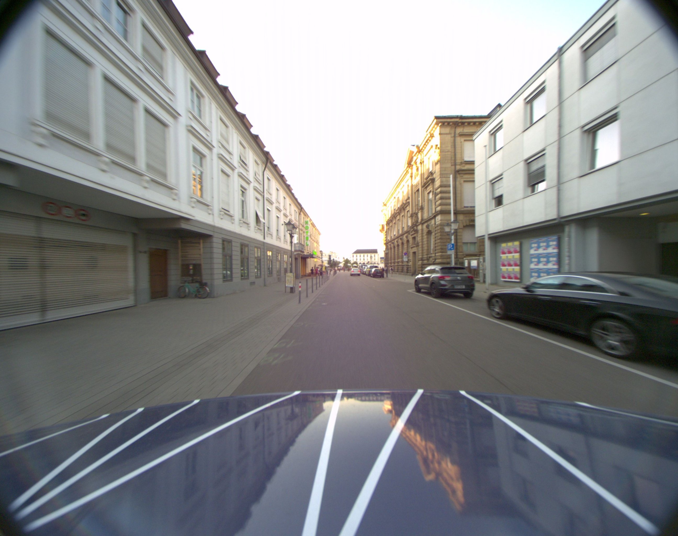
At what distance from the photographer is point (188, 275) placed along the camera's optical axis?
1249 cm

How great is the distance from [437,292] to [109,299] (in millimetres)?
14189

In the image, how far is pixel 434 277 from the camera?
446 inches

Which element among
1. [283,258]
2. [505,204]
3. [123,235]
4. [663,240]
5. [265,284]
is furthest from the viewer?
[283,258]

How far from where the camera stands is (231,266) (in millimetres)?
14458

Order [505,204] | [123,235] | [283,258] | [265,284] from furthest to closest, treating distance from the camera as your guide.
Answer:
[283,258] → [265,284] → [505,204] → [123,235]

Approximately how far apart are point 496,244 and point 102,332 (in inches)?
834

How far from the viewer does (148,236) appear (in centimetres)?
1078

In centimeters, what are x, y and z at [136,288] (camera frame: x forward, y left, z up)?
(993, 849, -72)

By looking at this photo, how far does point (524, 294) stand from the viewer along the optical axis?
556cm

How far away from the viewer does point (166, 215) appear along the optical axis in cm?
903

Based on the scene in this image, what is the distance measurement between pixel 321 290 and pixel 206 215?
879 centimetres

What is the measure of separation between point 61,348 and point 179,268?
309 inches

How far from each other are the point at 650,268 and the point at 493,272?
7.42 meters

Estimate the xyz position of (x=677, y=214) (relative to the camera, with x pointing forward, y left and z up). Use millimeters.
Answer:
(9214, -13047, 2184)

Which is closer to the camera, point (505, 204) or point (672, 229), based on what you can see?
point (672, 229)

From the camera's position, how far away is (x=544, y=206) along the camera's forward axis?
40.0 ft

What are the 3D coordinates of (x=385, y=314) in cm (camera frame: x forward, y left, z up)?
(815, -154, -149)

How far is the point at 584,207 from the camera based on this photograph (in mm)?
10159

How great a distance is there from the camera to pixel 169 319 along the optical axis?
8.04m

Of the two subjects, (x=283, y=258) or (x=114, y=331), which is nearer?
(x=114, y=331)

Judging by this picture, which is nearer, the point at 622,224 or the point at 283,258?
the point at 622,224

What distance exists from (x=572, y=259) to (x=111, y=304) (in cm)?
2063
